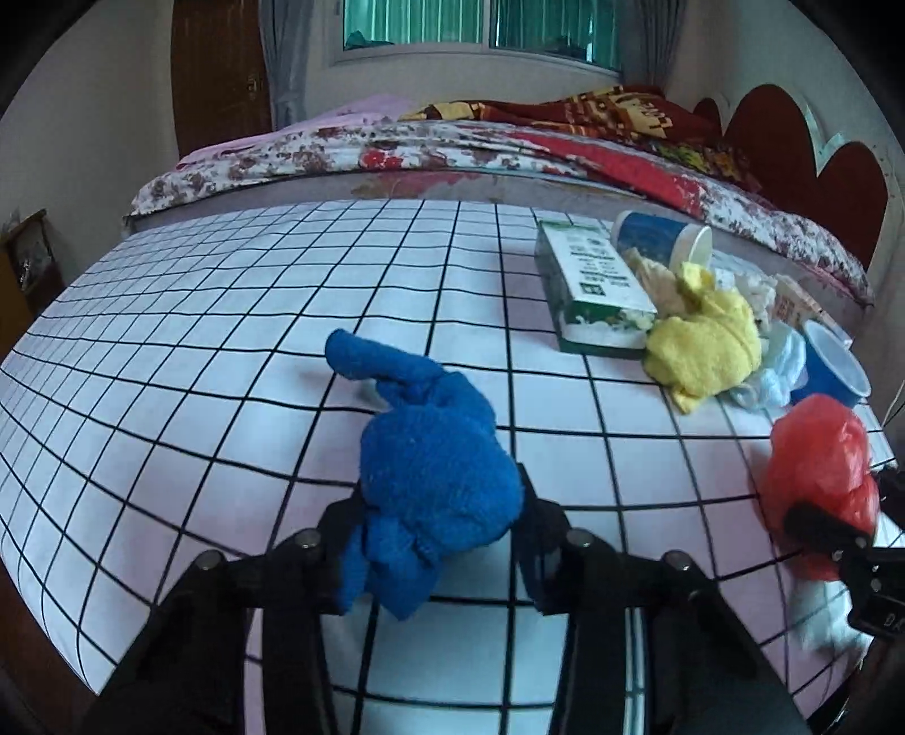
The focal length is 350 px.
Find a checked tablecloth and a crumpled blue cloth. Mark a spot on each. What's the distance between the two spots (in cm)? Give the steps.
Checked tablecloth: at (170, 368), depth ~ 17.4 cm
Crumpled blue cloth: at (436, 470), depth ~ 8.8 cm
Gap across the image ~ 17.7 cm
Depth gap = 17.4 - 8.8 = 8.6 cm
Total distance = sqrt(gap across the image**2 + depth gap**2) = sqrt(17.7**2 + 8.6**2) = 19.7 cm
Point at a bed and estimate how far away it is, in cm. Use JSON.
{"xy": [453, 147], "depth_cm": 40.7}
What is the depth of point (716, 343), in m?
0.14
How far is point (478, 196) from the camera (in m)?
0.43
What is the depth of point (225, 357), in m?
0.18
